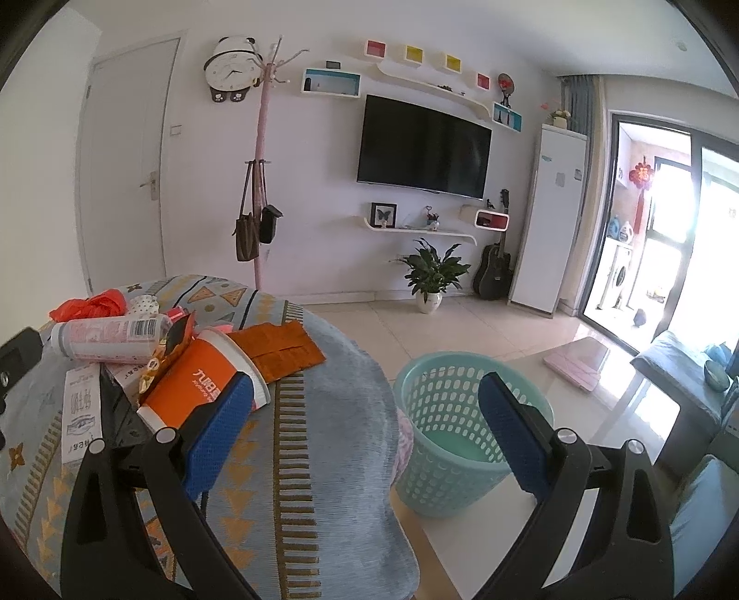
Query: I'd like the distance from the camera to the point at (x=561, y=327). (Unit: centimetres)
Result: Estimated at 213.0 centimetres.
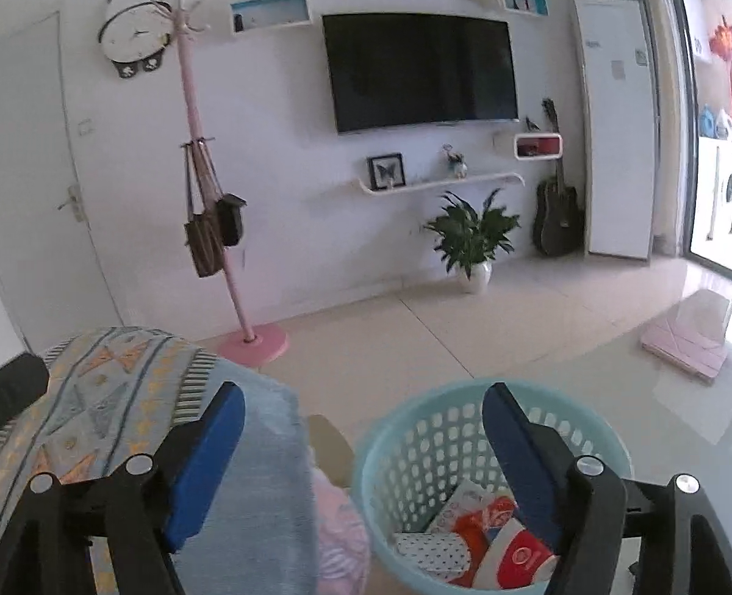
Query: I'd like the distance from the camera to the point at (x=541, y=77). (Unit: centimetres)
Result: Estimated at 187.5 centimetres.
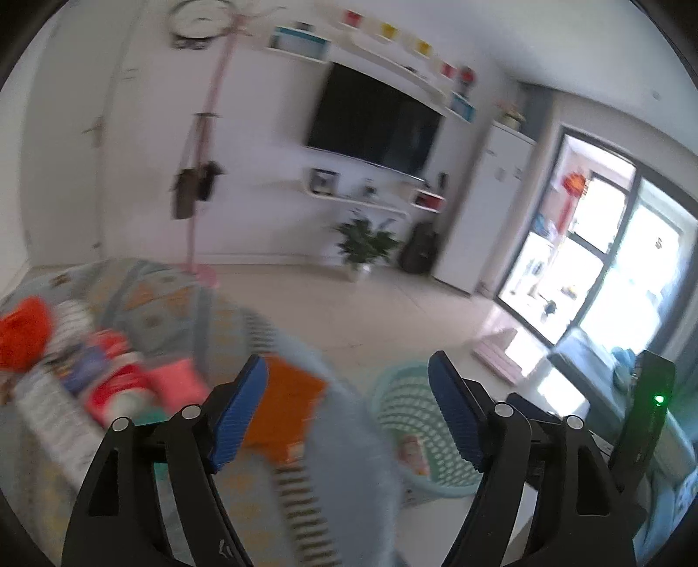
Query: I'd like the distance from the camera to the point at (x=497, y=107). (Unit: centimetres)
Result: Estimated at 194.5 centimetres.
